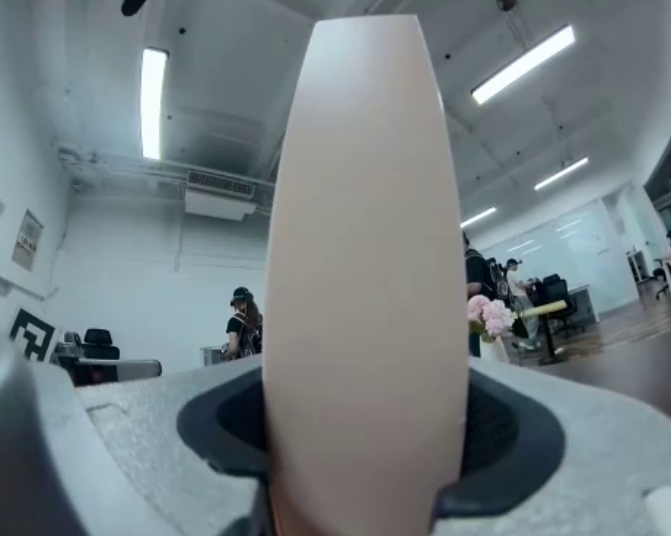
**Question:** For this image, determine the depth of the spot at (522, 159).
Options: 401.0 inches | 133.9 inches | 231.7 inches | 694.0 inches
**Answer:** 133.9 inches

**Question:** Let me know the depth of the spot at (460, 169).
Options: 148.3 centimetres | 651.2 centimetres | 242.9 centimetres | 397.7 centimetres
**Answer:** 397.7 centimetres

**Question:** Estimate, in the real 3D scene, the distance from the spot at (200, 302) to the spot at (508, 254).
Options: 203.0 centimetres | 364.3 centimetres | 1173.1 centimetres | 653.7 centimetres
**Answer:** 653.7 centimetres

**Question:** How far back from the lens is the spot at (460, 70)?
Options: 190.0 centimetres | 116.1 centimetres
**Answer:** 190.0 centimetres

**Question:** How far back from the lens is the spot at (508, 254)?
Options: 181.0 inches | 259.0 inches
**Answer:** 181.0 inches

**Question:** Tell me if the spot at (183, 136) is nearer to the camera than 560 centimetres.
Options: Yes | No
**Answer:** Yes

